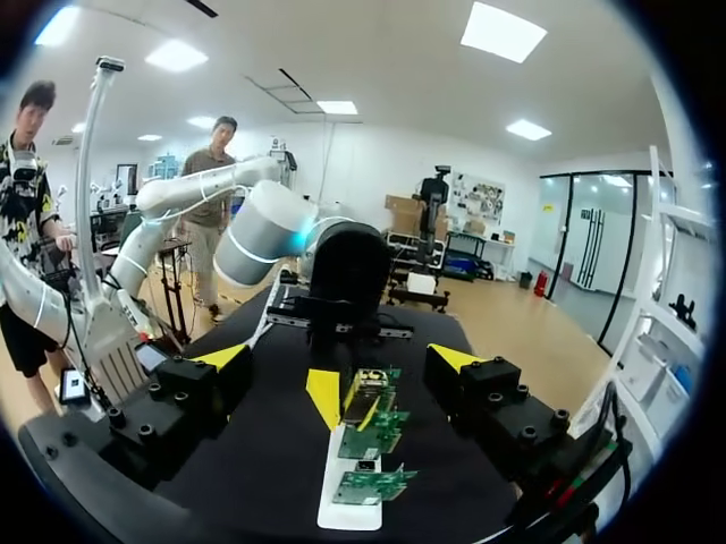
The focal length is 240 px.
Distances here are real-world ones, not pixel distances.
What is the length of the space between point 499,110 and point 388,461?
3854 mm

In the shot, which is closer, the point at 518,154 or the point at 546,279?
the point at 546,279

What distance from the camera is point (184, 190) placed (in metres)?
0.58

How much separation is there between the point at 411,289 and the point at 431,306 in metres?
0.33

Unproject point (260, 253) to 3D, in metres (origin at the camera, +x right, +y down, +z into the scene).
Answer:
(-0.129, -0.016, 0.341)

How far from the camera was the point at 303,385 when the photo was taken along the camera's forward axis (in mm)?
416

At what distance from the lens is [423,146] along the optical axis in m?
4.04

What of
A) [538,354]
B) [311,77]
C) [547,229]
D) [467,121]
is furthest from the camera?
[547,229]

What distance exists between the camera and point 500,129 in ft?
9.72

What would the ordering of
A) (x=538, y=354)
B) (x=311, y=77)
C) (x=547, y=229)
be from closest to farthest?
(x=538, y=354) → (x=311, y=77) → (x=547, y=229)

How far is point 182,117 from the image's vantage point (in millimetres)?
3335

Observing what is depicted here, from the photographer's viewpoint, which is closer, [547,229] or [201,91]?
[201,91]

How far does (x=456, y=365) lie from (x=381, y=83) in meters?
3.44

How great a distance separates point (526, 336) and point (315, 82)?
4.16 m

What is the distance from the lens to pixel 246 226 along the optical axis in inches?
12.76

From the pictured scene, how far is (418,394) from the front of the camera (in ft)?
1.37

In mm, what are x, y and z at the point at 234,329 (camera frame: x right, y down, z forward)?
(-290, 169, 554)

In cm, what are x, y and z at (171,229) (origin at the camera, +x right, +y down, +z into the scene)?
(-62.0, -12.2, 67.9)

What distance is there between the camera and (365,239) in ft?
0.64

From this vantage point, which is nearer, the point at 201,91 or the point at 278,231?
the point at 278,231

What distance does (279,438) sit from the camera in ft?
0.95

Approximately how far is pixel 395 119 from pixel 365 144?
774mm

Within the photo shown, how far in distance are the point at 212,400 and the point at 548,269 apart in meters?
5.21
